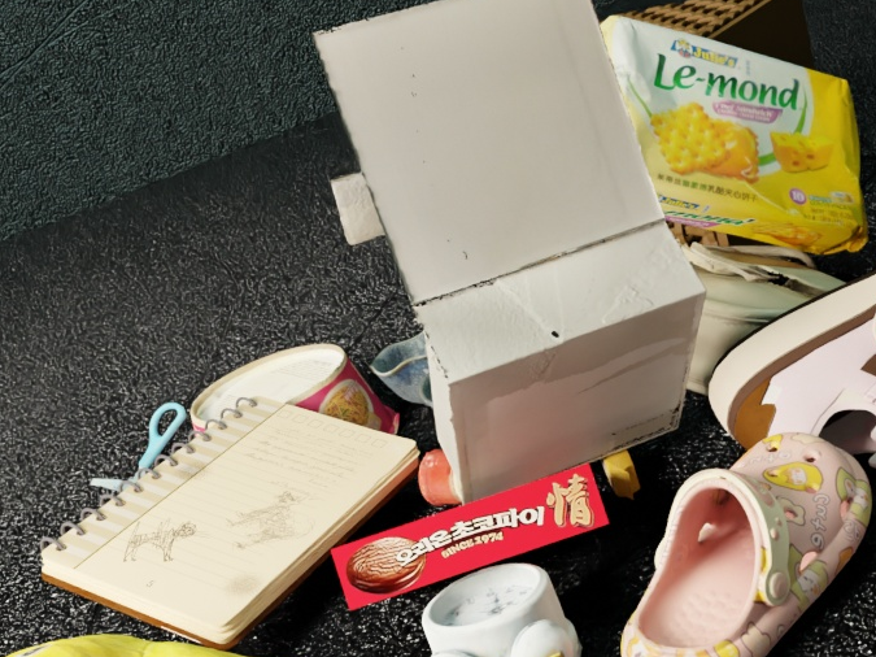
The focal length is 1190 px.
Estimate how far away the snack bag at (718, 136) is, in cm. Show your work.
Edge pixels: (603, 24), (865, 243)
Actual span ≈ 27.4 cm
Apparent span = √((865 − 603)² + (243 − 24)²) = 341 px
Distance from the camera = focal length × actual span ÷ apparent span = 1190 × 27.4 ÷ 341 = 95.6 cm
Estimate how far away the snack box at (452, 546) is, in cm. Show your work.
Edge pixels: (339, 581), (599, 493)
Actual span ≈ 16.8 cm
Apparent span = √((599 − 339)² + (581 − 493)²) = 274 px
Distance from the camera = focal length × actual span ÷ apparent span = 1190 × 16.8 ÷ 274 = 73.0 cm
